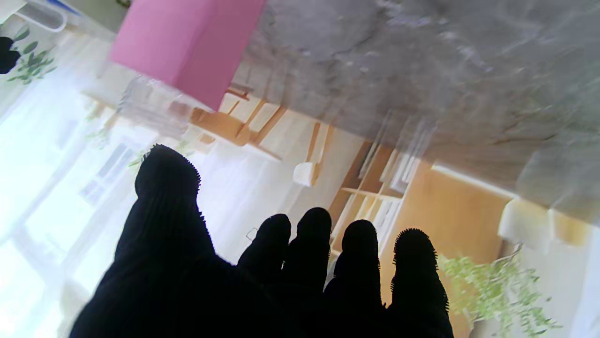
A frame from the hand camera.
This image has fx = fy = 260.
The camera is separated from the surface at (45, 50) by 80 cm.
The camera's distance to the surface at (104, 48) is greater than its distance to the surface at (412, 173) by 29 cm.
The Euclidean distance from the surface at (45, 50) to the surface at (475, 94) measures 116 cm.
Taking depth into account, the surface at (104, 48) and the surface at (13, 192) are 47 cm apart.
